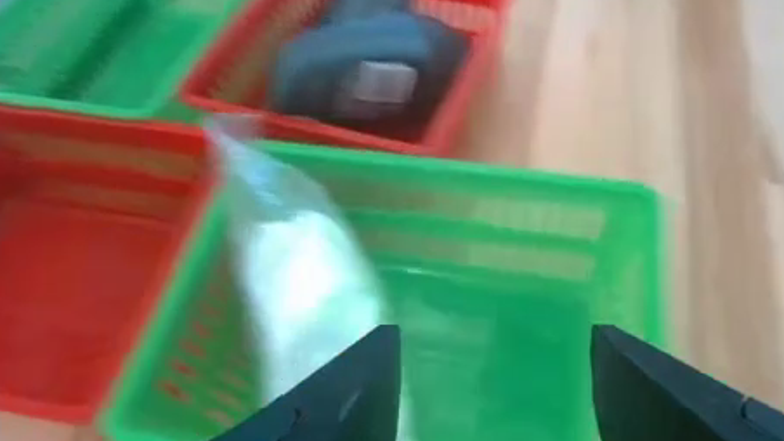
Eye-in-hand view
Sideways direction to move the gripper away from the grey bottle at (366, 56)? right
Should the gripper go up or down in the frame to approach the grey bottle at (366, 56)? up
